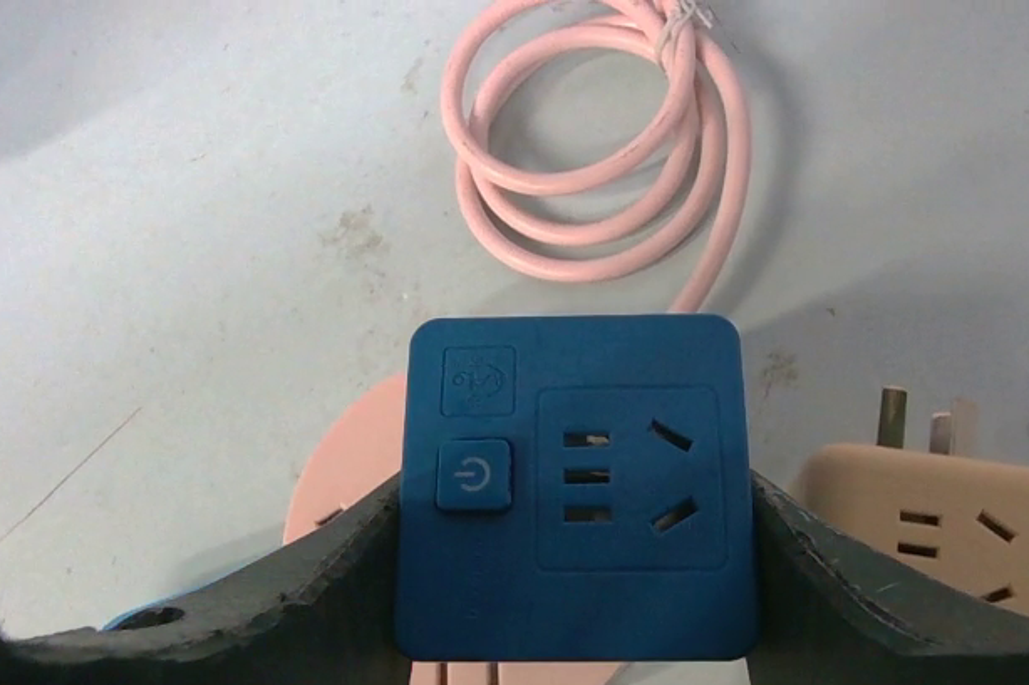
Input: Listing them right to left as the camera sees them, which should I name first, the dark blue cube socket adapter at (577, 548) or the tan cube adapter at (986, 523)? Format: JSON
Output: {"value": "the tan cube adapter"}
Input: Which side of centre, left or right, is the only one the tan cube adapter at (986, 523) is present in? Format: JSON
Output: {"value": "right"}
